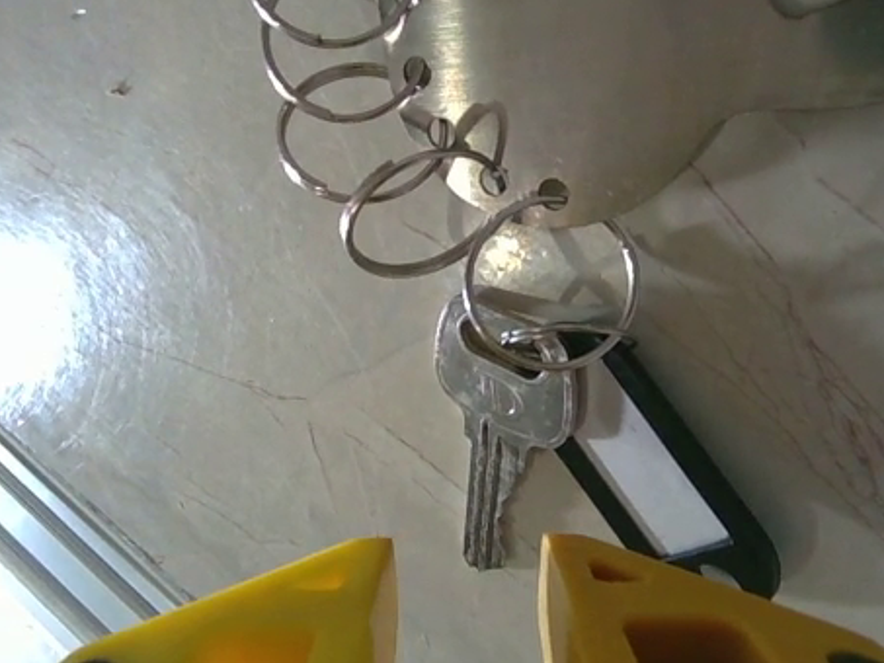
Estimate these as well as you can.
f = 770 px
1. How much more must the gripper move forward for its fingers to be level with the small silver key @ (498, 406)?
about 3.3 cm
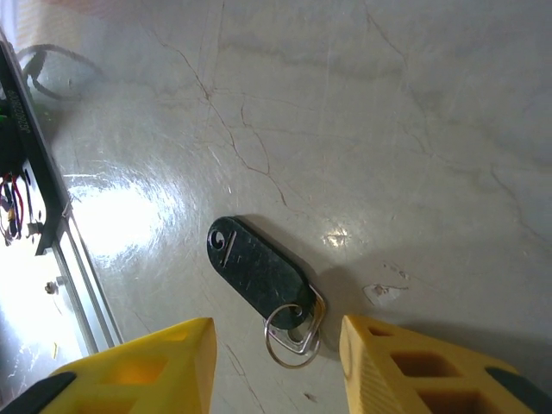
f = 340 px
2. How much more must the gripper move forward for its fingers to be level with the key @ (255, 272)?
about 2.3 cm
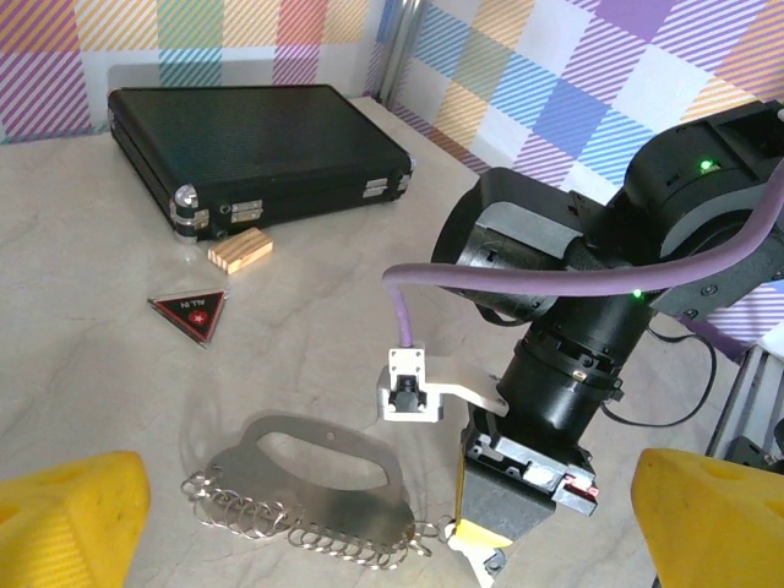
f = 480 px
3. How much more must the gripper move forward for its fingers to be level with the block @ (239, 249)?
about 37.9 cm
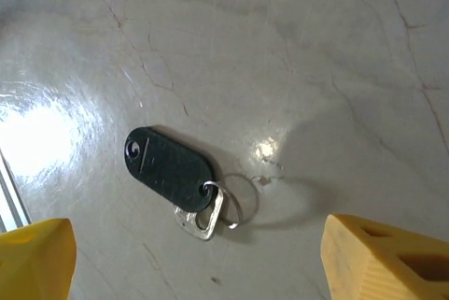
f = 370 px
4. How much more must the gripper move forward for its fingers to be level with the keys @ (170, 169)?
about 4.5 cm
